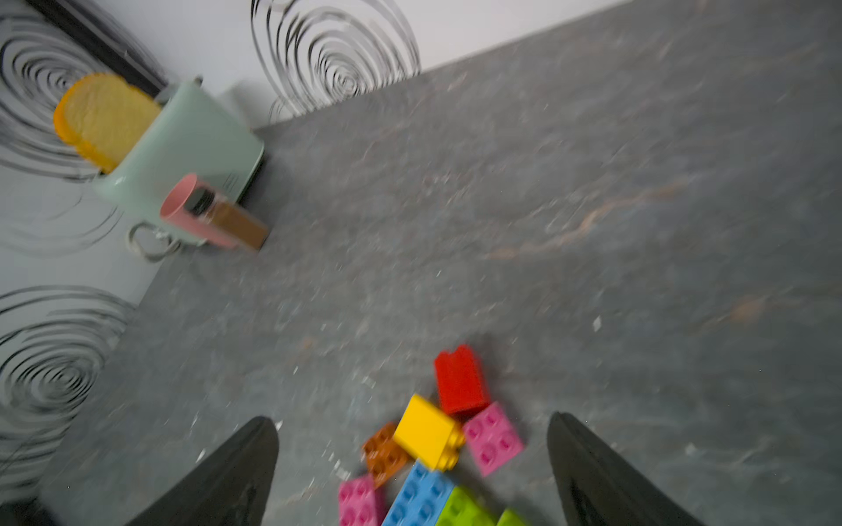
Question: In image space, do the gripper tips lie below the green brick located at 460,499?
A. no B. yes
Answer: A

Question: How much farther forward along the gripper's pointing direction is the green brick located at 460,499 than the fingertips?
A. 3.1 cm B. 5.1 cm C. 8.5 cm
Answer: B

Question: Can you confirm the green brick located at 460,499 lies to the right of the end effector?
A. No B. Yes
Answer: B

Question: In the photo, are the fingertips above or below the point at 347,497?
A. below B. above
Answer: B

